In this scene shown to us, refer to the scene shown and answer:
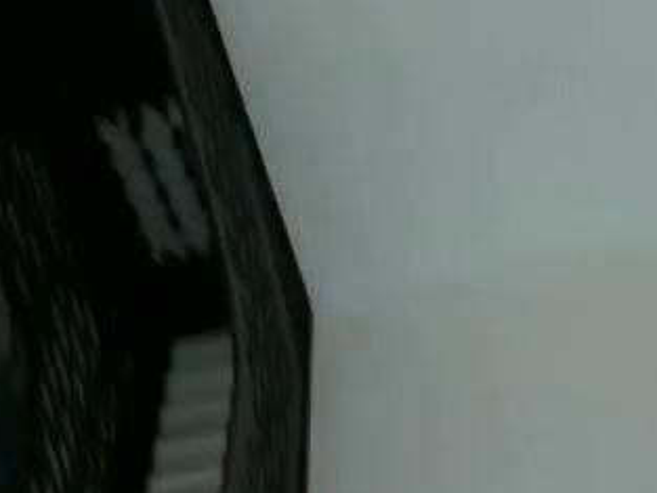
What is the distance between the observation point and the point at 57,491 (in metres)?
0.496

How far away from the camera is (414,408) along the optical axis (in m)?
0.576

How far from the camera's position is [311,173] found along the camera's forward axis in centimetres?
59.2

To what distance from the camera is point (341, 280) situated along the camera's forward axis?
63.1 centimetres

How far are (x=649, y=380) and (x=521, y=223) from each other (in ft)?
0.339

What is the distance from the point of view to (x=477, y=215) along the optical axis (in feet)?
1.994

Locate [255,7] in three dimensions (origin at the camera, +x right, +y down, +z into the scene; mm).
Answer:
(-31, -101, 540)

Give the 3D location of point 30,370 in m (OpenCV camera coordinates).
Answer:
(-0.118, 0.049, 0.521)

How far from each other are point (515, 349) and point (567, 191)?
0.261 feet

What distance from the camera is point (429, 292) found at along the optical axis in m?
0.634

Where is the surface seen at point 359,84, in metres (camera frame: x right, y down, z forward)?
(0.014, -0.072, 0.563)

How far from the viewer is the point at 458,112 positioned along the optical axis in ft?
1.879

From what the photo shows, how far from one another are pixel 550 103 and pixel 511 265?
9.4 centimetres

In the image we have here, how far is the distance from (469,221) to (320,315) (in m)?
0.091

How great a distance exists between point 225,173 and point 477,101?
0.426ft

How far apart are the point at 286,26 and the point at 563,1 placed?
0.119 metres

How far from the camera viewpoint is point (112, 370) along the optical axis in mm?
578

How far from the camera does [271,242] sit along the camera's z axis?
1.858ft
